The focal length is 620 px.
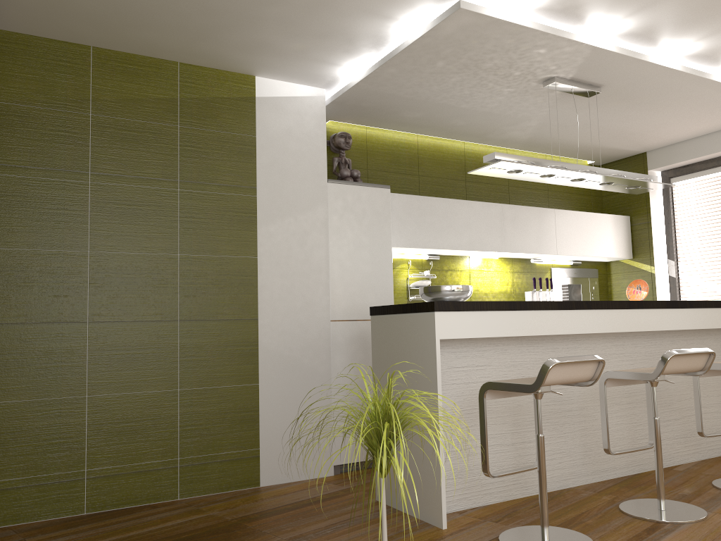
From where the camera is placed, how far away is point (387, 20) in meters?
3.57

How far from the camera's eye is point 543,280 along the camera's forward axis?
610 centimetres

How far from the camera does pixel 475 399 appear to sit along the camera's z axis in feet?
11.6

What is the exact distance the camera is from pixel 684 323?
4.20 meters

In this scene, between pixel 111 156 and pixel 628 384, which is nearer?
pixel 628 384

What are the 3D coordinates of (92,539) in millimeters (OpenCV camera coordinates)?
(-1329, 1333, 3098)

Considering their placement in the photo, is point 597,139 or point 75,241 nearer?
point 75,241

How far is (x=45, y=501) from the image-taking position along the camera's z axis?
3441mm

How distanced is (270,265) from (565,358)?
7.08ft

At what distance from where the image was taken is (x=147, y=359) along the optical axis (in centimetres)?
377

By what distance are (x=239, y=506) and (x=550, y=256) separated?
3643 mm

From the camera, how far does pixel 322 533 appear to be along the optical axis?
3089 mm

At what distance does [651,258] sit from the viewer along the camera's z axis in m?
6.11

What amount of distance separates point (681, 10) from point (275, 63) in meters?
2.44

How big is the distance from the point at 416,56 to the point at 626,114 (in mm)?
2156

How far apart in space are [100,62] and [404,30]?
185 centimetres

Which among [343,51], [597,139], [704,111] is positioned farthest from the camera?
[597,139]

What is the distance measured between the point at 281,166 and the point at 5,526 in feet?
8.80

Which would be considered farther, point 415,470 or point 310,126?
point 310,126

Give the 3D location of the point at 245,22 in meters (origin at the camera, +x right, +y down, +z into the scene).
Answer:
(-0.65, -1.41, 3.54)

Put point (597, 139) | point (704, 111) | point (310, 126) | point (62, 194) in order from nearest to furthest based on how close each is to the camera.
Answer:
1. point (62, 194)
2. point (310, 126)
3. point (704, 111)
4. point (597, 139)

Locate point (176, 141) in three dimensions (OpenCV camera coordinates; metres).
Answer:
(-1.17, -0.82, 3.98)

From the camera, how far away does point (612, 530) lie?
3.01 meters
